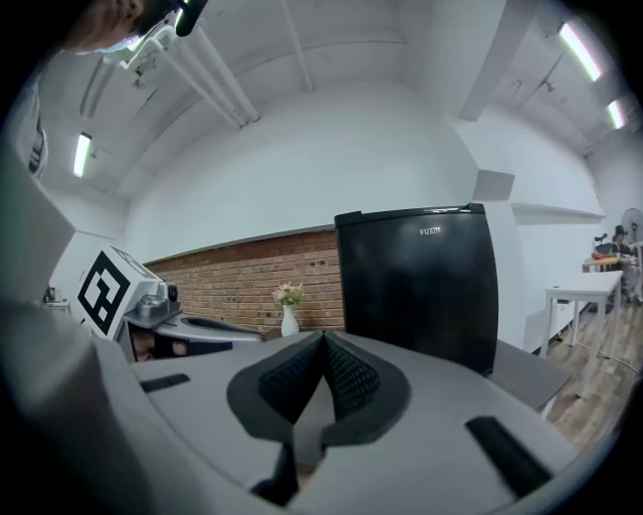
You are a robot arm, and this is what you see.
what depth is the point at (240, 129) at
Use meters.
1.320

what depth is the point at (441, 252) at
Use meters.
0.296

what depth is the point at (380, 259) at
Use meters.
0.320

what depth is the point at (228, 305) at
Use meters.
1.204

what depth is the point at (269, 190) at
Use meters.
1.106

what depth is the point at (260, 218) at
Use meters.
1.088

